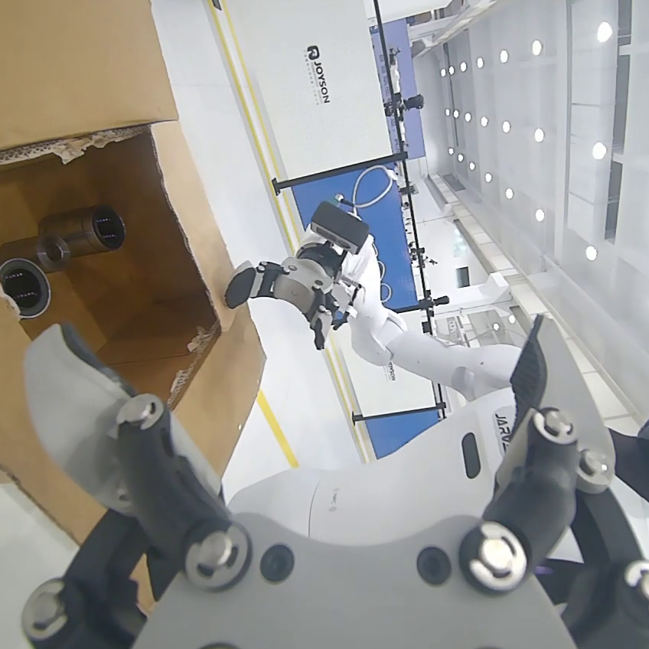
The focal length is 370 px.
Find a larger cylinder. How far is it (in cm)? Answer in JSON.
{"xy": [22, 285], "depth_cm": 28.8}
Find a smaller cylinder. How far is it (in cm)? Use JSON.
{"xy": [86, 229], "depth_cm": 36.6}
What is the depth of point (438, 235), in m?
7.52
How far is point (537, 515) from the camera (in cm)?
6.3
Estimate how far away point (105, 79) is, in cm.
28.9
